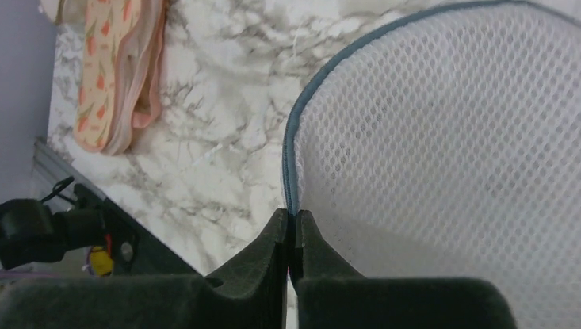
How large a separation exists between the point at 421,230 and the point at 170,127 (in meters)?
0.390

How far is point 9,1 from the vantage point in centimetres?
61.7

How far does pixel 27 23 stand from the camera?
644mm

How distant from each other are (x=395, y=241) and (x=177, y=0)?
42.1cm

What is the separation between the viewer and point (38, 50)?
669 millimetres

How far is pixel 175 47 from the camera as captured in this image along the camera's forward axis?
1.493 ft

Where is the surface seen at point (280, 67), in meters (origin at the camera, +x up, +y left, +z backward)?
(0.099, 0.009, -0.357)

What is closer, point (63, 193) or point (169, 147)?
point (169, 147)

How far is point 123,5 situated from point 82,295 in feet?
1.700

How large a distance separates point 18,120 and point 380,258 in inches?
31.00

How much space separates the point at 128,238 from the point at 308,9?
42.8 cm

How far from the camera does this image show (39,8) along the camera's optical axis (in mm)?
628

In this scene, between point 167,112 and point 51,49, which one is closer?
point 167,112

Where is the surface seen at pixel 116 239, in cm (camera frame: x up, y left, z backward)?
(-11.9, 27.8, -55.9)

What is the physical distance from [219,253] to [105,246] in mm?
268

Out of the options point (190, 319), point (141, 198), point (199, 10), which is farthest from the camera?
point (141, 198)

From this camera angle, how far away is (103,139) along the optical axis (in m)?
0.508

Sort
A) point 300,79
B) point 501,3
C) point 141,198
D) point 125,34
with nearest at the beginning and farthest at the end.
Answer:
1. point 501,3
2. point 300,79
3. point 125,34
4. point 141,198

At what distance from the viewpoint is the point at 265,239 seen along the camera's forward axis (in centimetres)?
10.5

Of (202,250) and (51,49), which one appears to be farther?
(51,49)

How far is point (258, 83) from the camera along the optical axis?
1.232 feet

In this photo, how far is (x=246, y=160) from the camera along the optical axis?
0.392m

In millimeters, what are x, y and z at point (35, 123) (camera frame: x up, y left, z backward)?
(82, 511, -713)
